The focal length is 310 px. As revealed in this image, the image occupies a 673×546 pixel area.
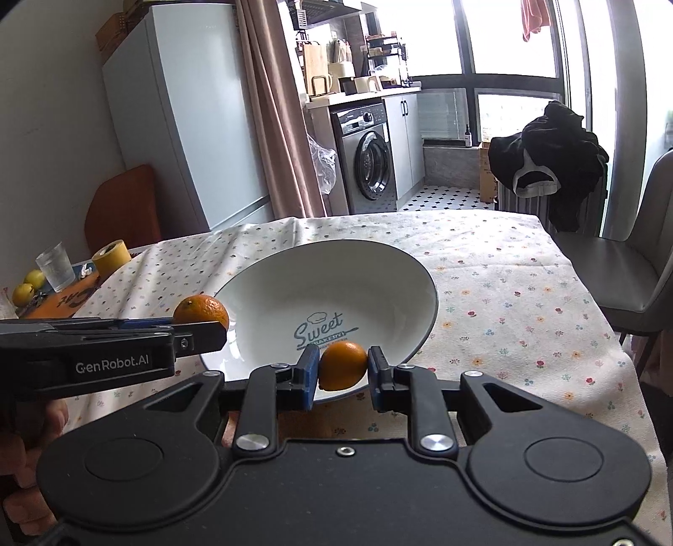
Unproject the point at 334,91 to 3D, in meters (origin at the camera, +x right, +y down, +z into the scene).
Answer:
(-0.068, -1.141, 1.693)

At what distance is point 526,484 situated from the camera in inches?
1.53

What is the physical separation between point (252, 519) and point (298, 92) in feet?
4.409

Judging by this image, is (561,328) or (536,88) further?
(536,88)

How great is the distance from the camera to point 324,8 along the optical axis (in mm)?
1478

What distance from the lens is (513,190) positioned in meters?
0.961

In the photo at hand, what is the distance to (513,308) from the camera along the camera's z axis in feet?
0.840

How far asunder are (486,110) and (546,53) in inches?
30.86

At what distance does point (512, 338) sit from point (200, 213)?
3.340 feet

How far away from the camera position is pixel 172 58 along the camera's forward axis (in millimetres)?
708

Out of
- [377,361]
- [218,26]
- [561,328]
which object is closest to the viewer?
[377,361]

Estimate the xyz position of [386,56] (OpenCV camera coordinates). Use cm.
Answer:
(34.9, -189.2, 219.7)

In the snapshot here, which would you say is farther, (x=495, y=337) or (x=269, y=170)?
(x=269, y=170)

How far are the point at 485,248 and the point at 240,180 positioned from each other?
0.988 metres

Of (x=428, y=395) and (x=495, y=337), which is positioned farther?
(x=495, y=337)

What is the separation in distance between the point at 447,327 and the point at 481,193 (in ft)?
7.384

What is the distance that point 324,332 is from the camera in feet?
0.888

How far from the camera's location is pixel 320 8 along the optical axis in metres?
1.450

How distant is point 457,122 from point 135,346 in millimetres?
2851

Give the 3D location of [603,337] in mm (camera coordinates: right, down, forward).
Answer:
(223, 53, 199)

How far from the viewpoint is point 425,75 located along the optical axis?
2.224 m

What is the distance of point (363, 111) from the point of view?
5.418 ft

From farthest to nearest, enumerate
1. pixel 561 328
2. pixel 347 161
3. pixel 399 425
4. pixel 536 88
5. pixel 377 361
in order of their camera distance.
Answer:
pixel 536 88 > pixel 347 161 > pixel 561 328 > pixel 399 425 > pixel 377 361
